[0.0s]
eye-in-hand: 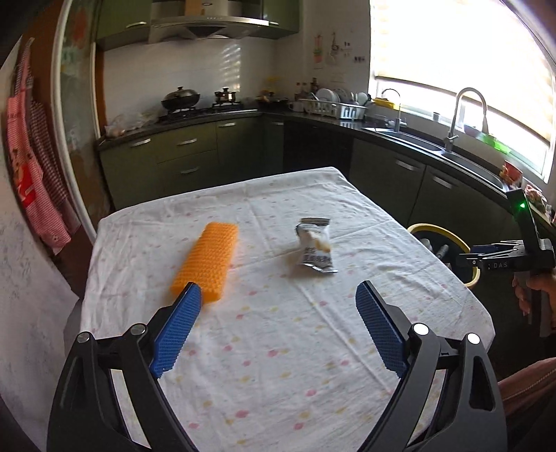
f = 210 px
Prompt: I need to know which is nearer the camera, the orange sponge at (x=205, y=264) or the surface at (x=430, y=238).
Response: Measured from the camera, the closer of the orange sponge at (x=205, y=264) and the surface at (x=430, y=238) is the orange sponge at (x=205, y=264).

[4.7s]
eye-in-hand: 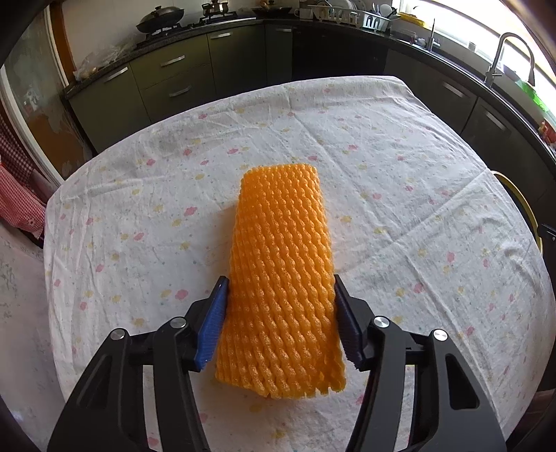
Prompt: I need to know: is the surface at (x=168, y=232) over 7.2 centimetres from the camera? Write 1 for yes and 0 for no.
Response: 1

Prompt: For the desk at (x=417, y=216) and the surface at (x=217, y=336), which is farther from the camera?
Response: Between the desk at (x=417, y=216) and the surface at (x=217, y=336), the greater distance from the camera belongs to the desk at (x=417, y=216).

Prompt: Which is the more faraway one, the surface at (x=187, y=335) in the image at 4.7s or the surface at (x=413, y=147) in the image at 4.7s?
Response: Comparing the surface at (x=413, y=147) in the image at 4.7s and the surface at (x=187, y=335) in the image at 4.7s, the more distant object is the surface at (x=413, y=147) in the image at 4.7s.

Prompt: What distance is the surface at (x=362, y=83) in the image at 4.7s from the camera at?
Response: The range from the camera to the surface at (x=362, y=83) in the image at 4.7s is 25.7 centimetres.

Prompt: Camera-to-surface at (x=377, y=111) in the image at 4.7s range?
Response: The surface at (x=377, y=111) in the image at 4.7s appears at a camera distance of 24.3 centimetres.

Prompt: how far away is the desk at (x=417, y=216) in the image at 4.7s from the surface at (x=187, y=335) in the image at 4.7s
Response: Measured in 3D, the distance from the surface at (x=187, y=335) in the image at 4.7s to the desk at (x=417, y=216) in the image at 4.7s is 18.4 centimetres.

